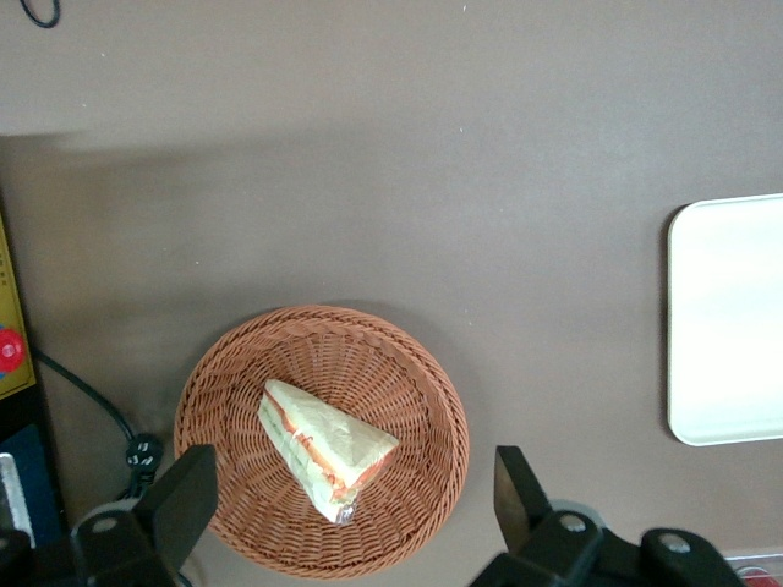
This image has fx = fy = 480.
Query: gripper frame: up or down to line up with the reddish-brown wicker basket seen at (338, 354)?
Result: down
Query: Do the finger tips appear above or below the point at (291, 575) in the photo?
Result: above
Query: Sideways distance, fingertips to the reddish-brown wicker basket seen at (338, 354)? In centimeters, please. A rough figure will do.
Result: 4 cm to the left
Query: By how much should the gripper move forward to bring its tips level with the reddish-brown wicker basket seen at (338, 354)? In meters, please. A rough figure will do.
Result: 0.33 m
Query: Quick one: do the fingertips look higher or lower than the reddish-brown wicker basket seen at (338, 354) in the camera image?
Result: lower
